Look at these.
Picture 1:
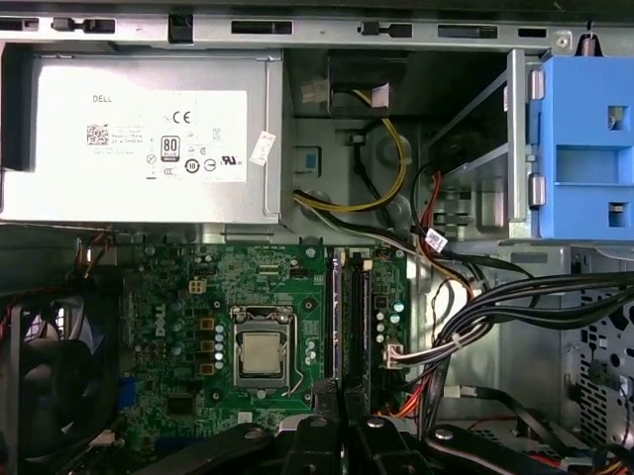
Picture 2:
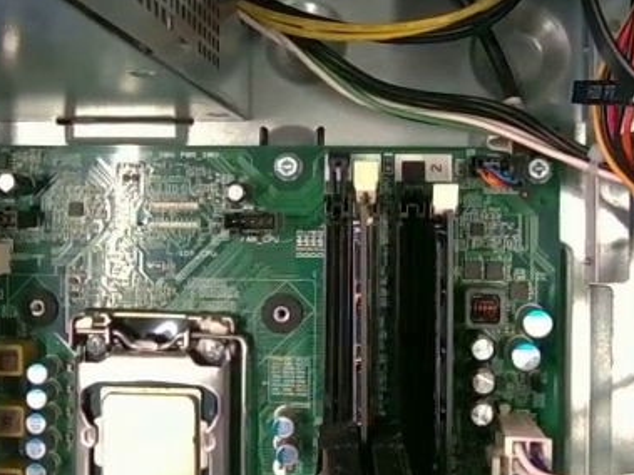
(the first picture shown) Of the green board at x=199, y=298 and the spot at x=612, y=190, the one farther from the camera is the green board at x=199, y=298.
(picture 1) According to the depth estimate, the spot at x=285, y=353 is 12 inches from the camera.
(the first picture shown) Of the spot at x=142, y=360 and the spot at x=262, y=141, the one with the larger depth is the spot at x=142, y=360.
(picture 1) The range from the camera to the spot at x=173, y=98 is 7 inches.
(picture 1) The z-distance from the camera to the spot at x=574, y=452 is 11 inches.
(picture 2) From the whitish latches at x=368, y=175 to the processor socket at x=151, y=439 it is 4 inches.
